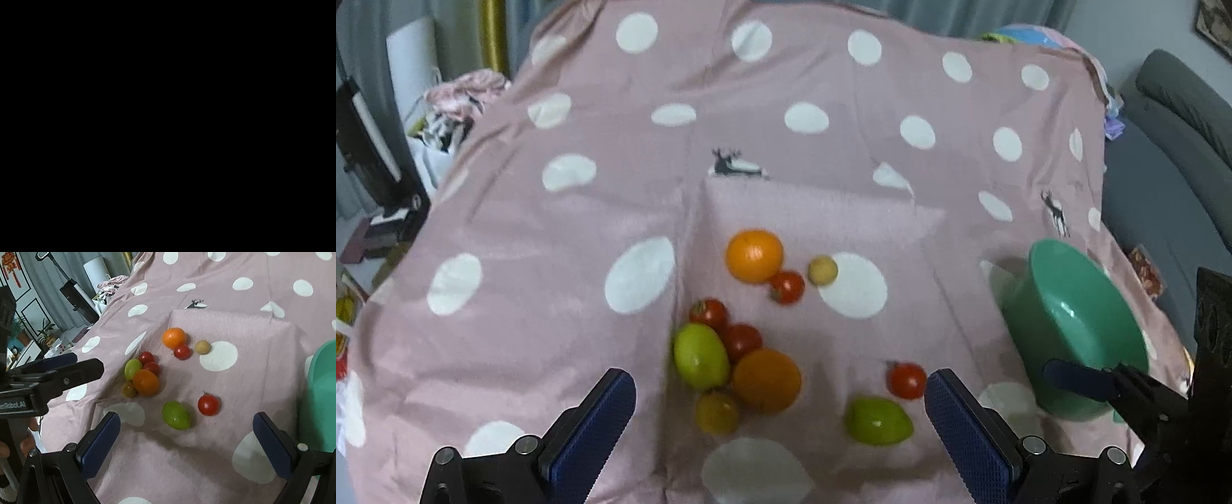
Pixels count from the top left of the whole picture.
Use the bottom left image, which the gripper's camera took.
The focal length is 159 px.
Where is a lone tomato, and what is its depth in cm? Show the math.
Pixel: (208, 405)
Endpoints: (198, 401), (220, 409)
Apparent size = sqrt((220 - 198)**2 + (409 - 401)**2) = 23 px
Physical size ~ 3.1 cm
Depth = focal length * physical size / apparent size = 159 * 3.1 / 23 = 21.4 cm
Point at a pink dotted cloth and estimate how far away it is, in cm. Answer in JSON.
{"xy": [239, 284], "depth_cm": 43.9}
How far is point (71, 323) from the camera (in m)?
1.730
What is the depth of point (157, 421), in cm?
22.3
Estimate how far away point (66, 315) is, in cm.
162.7
